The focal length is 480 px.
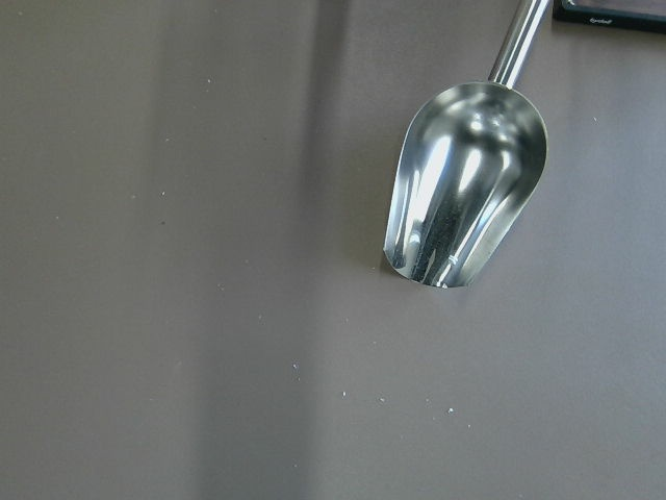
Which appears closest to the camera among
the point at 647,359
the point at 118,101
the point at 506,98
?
the point at 506,98

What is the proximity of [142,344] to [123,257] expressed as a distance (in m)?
0.070

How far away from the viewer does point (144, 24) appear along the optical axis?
0.387 metres

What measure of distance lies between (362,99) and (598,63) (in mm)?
183

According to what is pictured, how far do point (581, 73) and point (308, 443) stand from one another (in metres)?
0.353

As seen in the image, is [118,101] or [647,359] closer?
[647,359]

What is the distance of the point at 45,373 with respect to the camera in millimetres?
380

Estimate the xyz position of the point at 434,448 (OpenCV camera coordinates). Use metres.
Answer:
(0.076, 0.151, 0.364)

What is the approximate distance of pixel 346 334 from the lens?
370 millimetres

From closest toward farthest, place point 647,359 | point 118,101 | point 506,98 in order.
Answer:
point 506,98 → point 647,359 → point 118,101

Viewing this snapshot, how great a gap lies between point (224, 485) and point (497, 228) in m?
0.283

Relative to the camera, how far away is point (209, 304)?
376mm

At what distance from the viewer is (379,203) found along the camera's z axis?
0.373 m

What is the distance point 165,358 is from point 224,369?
47 mm

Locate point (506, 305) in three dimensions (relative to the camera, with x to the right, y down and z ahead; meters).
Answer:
(0.131, 0.044, 0.366)

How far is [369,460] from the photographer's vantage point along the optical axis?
14.39 inches

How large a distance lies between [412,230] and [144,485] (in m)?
0.285

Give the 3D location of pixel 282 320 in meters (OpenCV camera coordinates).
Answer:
(-0.040, 0.056, 0.373)

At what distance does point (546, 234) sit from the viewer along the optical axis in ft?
1.201

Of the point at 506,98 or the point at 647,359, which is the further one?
the point at 647,359

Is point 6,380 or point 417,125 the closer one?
point 417,125

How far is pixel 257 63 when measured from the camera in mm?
382

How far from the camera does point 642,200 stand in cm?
36.4
